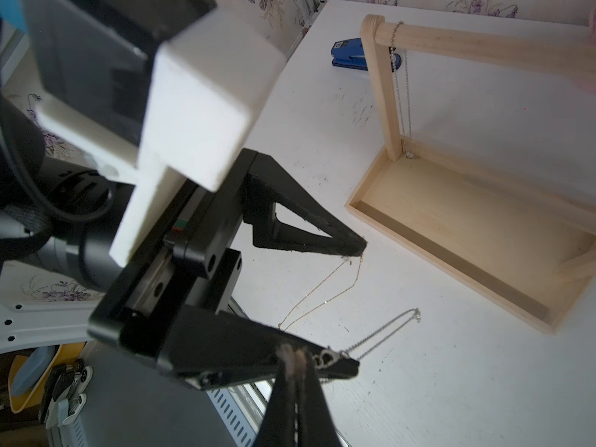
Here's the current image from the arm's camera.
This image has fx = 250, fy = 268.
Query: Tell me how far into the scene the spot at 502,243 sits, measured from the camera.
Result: 36.3 cm
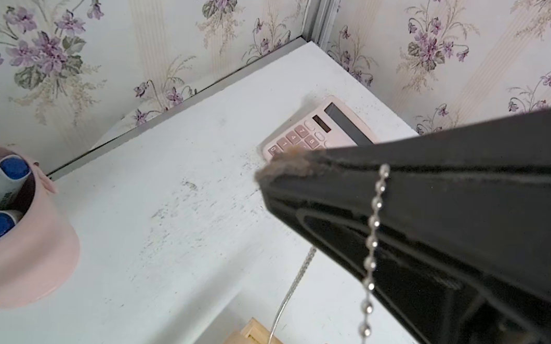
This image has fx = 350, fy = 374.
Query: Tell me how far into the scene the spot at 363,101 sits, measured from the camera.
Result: 61.4 cm
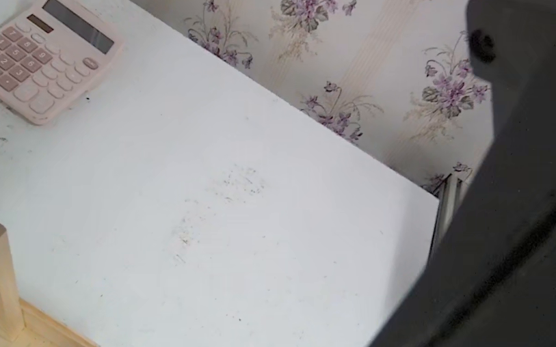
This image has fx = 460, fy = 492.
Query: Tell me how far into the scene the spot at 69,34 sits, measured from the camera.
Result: 54.8 cm
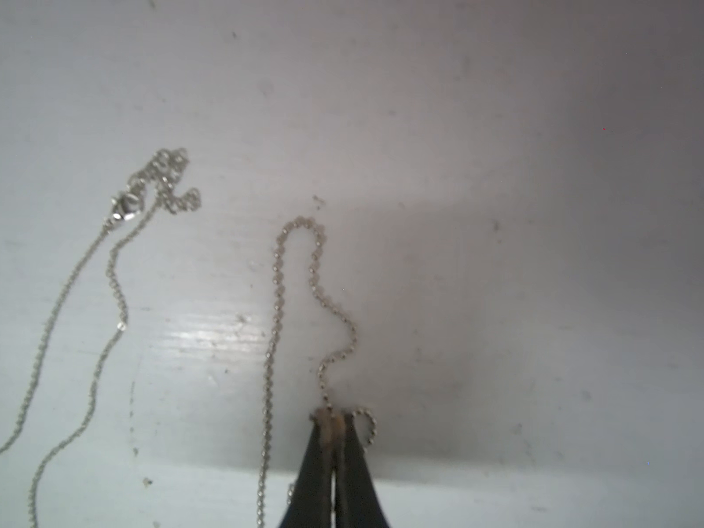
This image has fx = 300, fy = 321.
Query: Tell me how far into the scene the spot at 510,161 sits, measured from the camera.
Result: 8.2 cm
